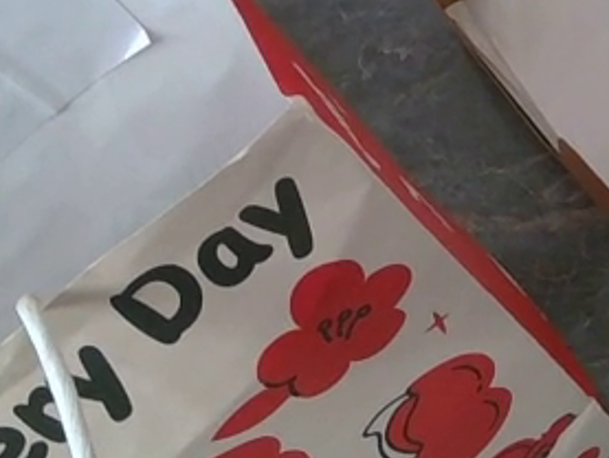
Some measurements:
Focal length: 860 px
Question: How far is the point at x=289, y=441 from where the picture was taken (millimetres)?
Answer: 211

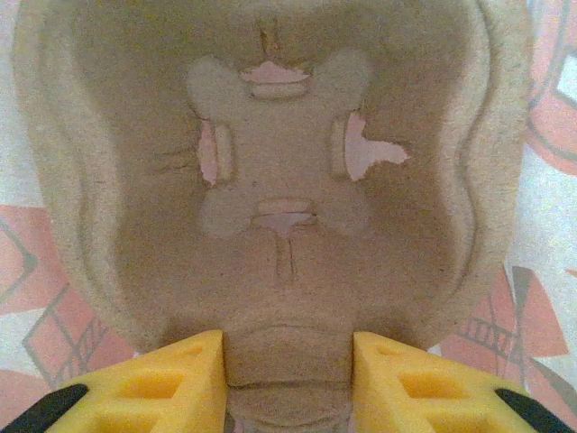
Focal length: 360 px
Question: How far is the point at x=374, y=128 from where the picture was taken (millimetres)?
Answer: 103

